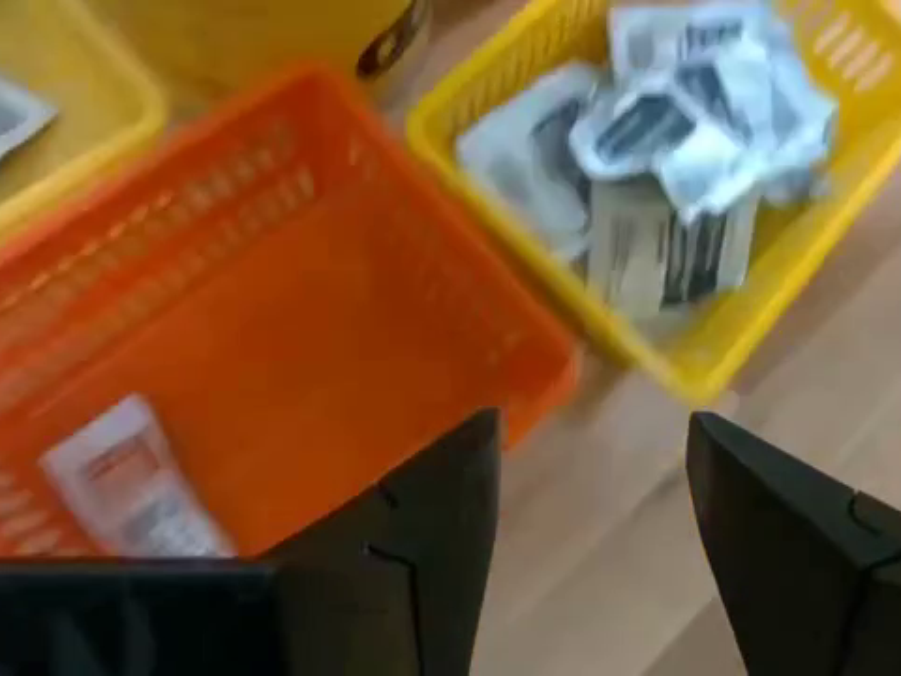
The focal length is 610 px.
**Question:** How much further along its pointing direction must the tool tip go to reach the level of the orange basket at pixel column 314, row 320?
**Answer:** Estimated 3.8 inches.

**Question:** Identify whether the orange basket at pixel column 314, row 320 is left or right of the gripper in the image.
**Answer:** Pretty sure it's left.

